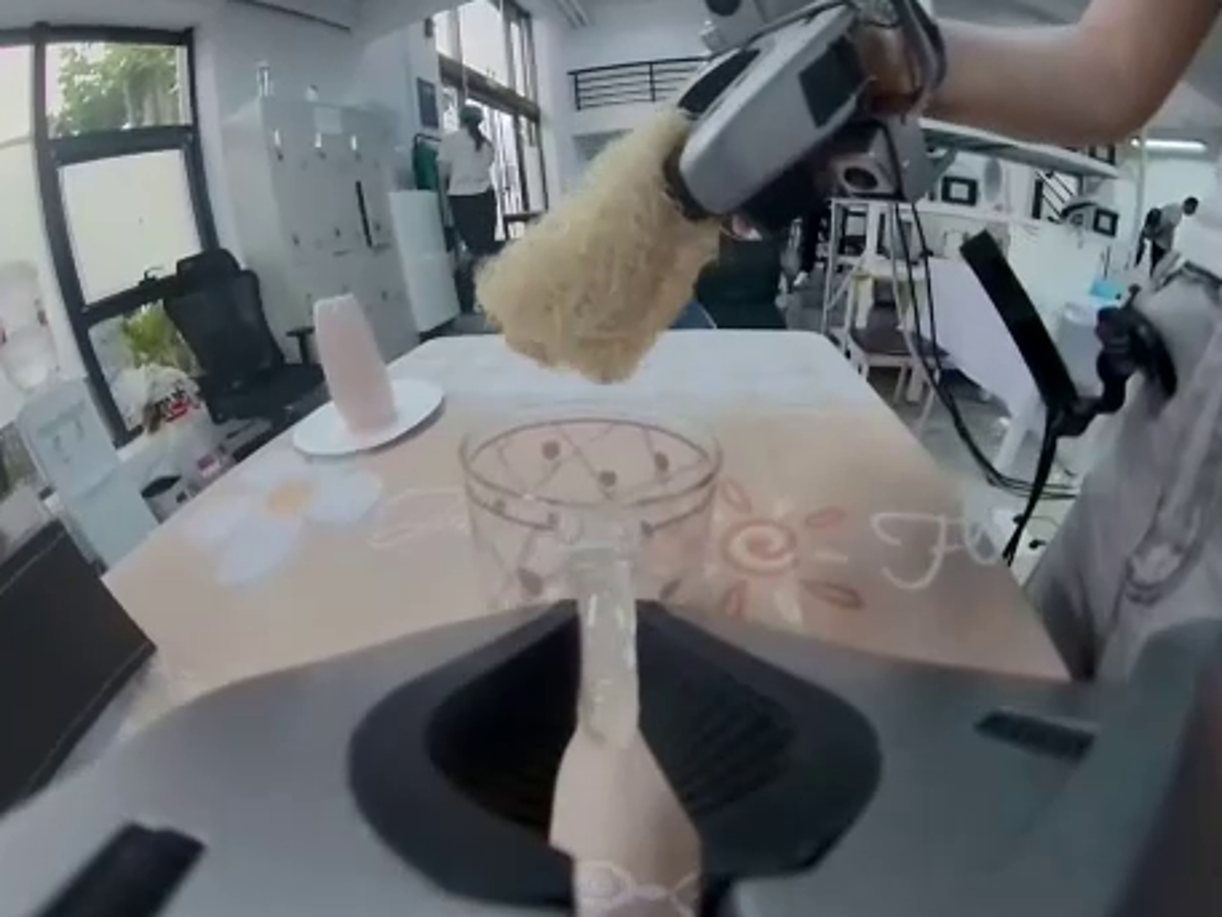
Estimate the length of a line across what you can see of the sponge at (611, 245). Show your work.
Real size ≈ 5.2 cm
Opposite edges: (563, 195), (678, 315)
Size in the image = √((678 - 563)² + (315 - 195)²) = 166 px
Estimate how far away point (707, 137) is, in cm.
10.6
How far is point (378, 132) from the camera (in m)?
2.097
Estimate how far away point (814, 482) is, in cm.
24.4
